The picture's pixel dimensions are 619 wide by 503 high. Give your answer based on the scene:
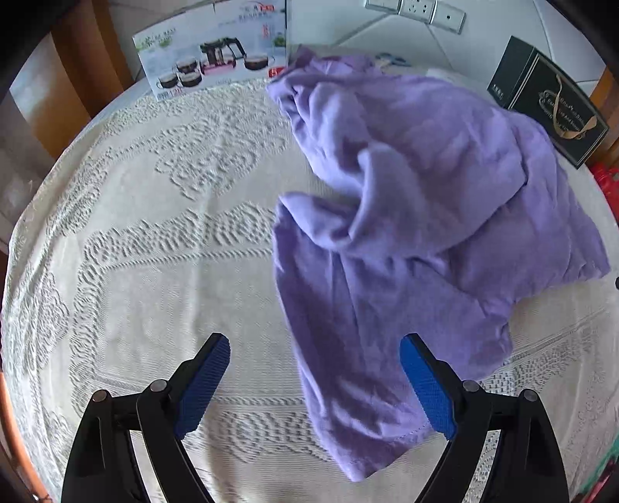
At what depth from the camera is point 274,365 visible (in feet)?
0.497

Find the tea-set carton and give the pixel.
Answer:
(216, 50)

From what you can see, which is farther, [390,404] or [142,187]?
[142,187]

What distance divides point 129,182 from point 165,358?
20.5cm

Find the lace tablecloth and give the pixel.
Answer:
(154, 232)

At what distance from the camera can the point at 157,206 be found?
19.1 centimetres

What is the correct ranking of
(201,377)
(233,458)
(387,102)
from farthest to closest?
(387,102) > (233,458) > (201,377)

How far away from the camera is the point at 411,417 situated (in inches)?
5.10

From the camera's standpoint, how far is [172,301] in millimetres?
163

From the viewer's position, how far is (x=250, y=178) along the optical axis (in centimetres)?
20.1

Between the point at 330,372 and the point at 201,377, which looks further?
the point at 330,372

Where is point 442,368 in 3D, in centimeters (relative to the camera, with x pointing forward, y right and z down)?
(7.8, 5.1, 3.9)

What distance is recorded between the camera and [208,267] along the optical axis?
173mm

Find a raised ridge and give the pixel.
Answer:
(371,185)

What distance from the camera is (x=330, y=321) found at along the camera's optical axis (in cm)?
15.9

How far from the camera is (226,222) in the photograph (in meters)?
0.186

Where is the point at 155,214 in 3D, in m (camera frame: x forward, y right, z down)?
(0.189, -0.151, -0.052)

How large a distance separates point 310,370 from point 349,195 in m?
0.139

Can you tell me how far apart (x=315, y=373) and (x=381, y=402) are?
0.050 metres

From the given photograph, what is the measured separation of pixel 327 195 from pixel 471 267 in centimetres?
13.8
